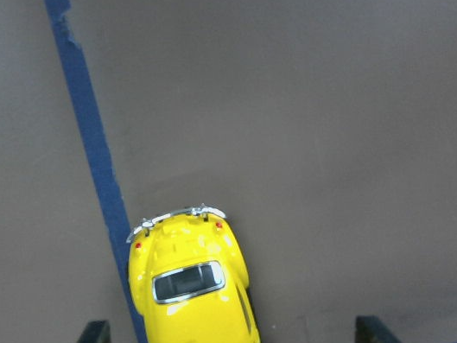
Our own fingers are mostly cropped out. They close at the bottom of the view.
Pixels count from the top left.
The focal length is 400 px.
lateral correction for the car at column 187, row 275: Left.
